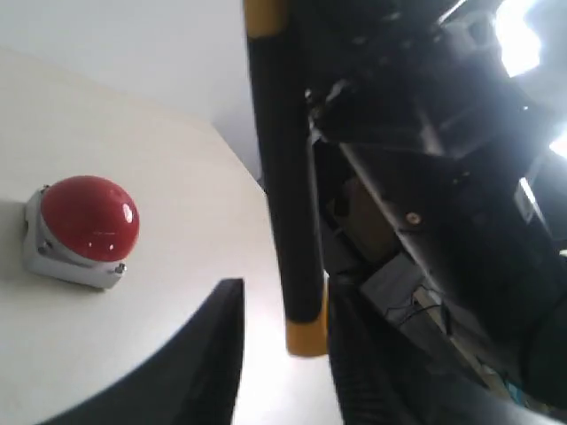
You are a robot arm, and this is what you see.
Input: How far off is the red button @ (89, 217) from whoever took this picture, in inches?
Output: ~14.8 in
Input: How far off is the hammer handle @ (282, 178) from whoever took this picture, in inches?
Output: ~4.2 in
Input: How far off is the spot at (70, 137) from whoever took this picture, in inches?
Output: ~22.3 in
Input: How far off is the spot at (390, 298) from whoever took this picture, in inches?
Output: ~80.4 in
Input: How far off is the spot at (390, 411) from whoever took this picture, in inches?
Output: ~2.4 in
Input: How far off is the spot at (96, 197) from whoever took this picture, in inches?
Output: ~15.2 in
